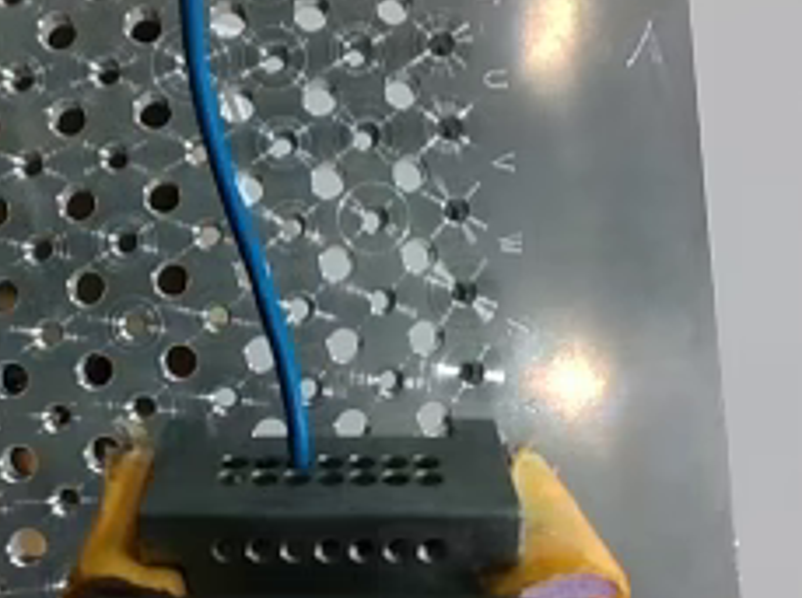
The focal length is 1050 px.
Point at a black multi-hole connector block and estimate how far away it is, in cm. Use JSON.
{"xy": [393, 522], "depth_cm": 11.1}
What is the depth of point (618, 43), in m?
0.258
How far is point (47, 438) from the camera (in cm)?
24.9
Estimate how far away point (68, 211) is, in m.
0.249
